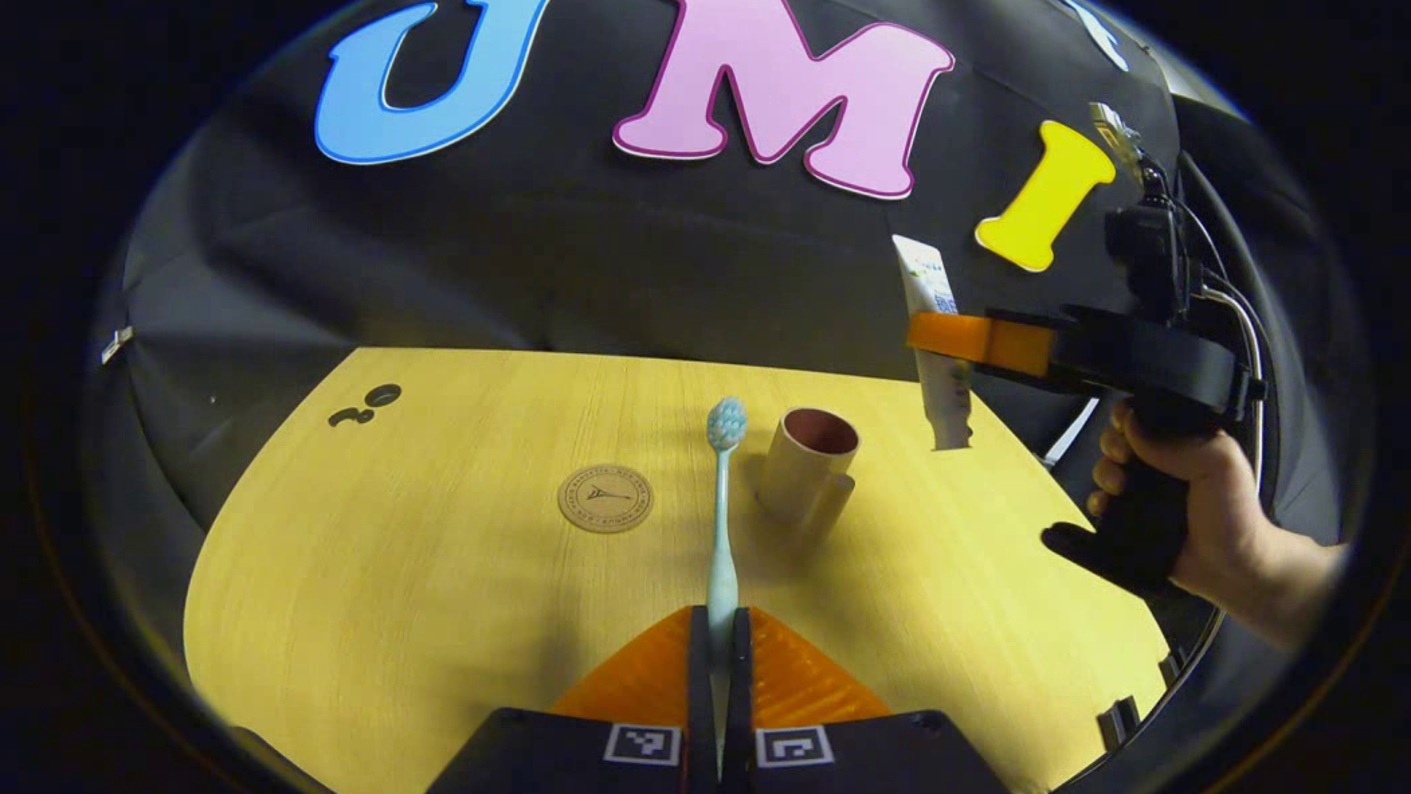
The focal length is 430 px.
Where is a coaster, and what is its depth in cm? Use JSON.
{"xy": [604, 497], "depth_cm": 39.2}
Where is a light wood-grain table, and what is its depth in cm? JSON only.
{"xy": [404, 605], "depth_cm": 23.9}
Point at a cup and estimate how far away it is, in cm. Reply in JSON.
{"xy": [807, 465], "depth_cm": 35.6}
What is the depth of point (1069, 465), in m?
0.708
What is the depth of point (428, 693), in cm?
18.6
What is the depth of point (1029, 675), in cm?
25.8
